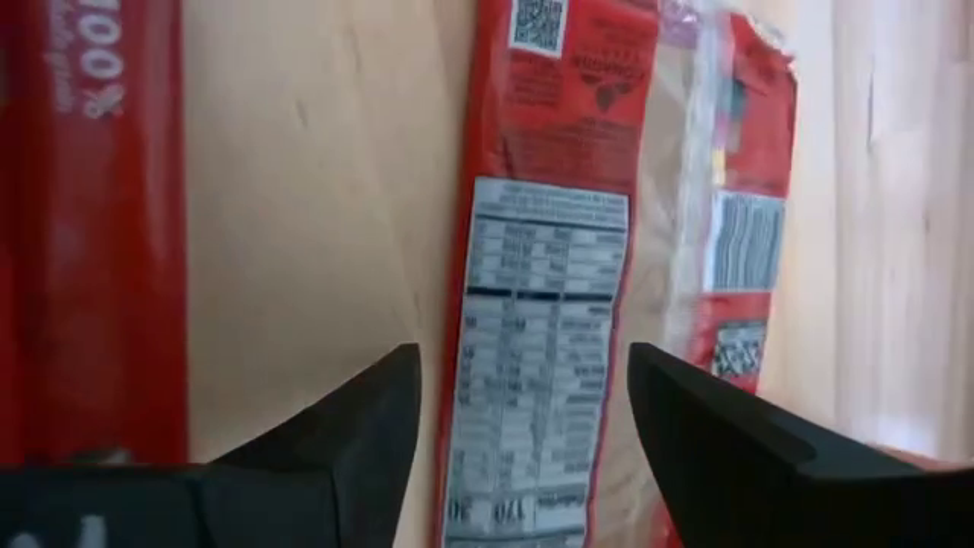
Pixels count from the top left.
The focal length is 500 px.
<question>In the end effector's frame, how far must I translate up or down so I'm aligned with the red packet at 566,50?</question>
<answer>up by 6.4 centimetres</answer>
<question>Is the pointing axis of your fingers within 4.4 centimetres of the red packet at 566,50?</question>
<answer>no</answer>
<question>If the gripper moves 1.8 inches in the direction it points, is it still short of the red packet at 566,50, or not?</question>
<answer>no</answer>
